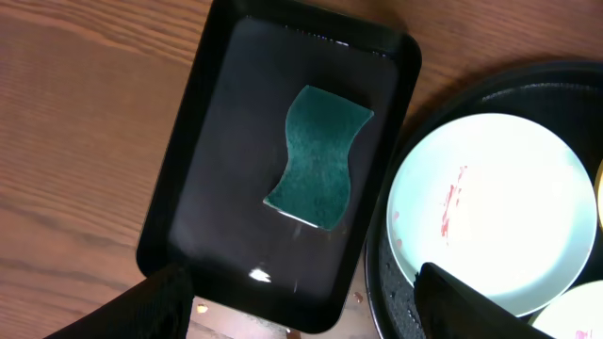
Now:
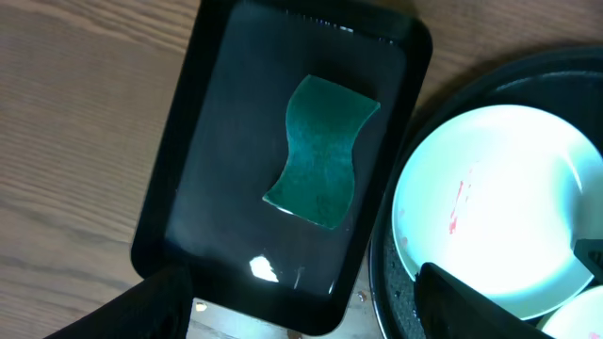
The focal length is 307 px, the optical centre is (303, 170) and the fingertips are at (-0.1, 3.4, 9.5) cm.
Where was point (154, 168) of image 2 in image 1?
[161, 173]
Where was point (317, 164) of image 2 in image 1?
[315, 168]
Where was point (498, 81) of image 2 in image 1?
[483, 92]
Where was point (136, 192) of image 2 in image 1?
[141, 197]
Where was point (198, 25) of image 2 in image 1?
[204, 40]
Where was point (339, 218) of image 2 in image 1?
[336, 220]
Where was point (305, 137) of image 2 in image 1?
[304, 143]
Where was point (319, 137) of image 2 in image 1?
[317, 143]
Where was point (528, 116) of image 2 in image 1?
[512, 124]
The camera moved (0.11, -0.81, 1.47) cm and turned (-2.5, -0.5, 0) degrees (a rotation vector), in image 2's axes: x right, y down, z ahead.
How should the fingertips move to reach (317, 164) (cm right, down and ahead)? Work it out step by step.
Same point in image 1: (315, 168)
Lens distortion: small
Without the rotation = (315, 168) rotated by (2.5, 0.5, 0) degrees = (318, 155)
Shift in y = 155 − 164 = -9 px, too small to triangulate
Depth ≈ 25.5 cm
Right of the camera = (x − centre x) × depth / focal length = (317 − 303) × 25.5 / 307 = 1.2 cm
Down from the camera = (y − centre y) × depth / focal length = (164 − 170) × 25.5 / 307 = -0.5 cm
From the fingertips = (right, down, depth) − fingertips = (1.2, -0.5, 25.5) − (-0.1, 3.4, 9.5) = (1.3, -3.9, 16.0) cm
Is that point where the fingertips would close? no
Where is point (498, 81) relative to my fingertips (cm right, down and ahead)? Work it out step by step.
Same point in image 1: (483, 92)
Lens distortion: small
Without the rotation = (483, 92) rotated by (2.5, 0.5, 0) degrees = (489, 77)
Shift in x = 489 − 498 = -9 px, too small to triangulate
Depth ≈ 26.4 cm
Right of the camera ≈ 17.0 cm
Down from the camera ≈ -7.7 cm
From the fingertips = (right, down, depth) − fingertips = (17.0, -7.7, 26.4) − (-0.1, 3.4, 9.5) = (17.1, -11.1, 16.9) cm
Is that point where the fingertips would close? no
